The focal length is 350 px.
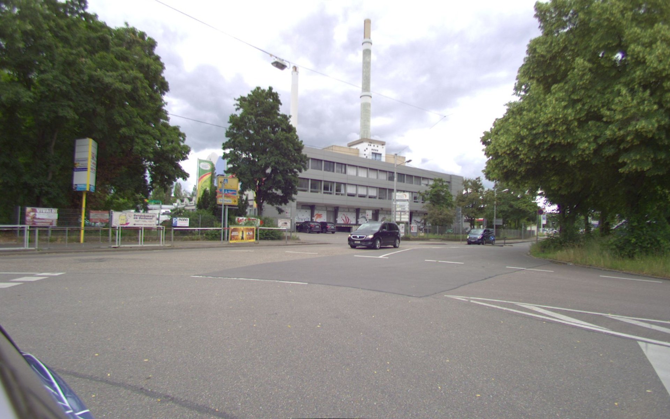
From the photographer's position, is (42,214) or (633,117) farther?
(42,214)

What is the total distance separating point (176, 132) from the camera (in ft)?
74.7

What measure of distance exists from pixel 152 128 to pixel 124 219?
518 cm

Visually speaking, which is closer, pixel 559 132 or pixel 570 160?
pixel 559 132

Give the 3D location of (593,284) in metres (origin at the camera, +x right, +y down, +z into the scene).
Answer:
(6.93, 1.93, 9.17)

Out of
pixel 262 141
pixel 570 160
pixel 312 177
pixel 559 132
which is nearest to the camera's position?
pixel 559 132

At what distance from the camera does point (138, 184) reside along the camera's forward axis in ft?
68.2

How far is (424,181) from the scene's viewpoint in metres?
70.1

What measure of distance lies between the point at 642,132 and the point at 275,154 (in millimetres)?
19779

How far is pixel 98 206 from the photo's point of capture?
817 inches

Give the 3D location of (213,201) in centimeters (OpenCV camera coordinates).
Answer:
(-804, -44, 2398)

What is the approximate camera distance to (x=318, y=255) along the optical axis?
48.6 feet

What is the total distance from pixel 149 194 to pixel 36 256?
1029 centimetres

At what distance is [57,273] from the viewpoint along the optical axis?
8380 millimetres

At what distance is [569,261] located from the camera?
16.4 meters

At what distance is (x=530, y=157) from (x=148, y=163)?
2172 centimetres

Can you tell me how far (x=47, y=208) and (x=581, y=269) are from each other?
81.8ft

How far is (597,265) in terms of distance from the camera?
14.6m

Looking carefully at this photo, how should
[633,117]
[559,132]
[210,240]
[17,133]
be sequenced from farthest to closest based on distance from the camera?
[210,240] → [17,133] → [559,132] → [633,117]

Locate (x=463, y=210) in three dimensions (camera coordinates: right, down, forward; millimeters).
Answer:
(21086, 358, 54837)

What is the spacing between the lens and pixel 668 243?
14296 millimetres

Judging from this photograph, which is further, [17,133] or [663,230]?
[17,133]

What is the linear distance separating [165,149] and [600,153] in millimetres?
21413
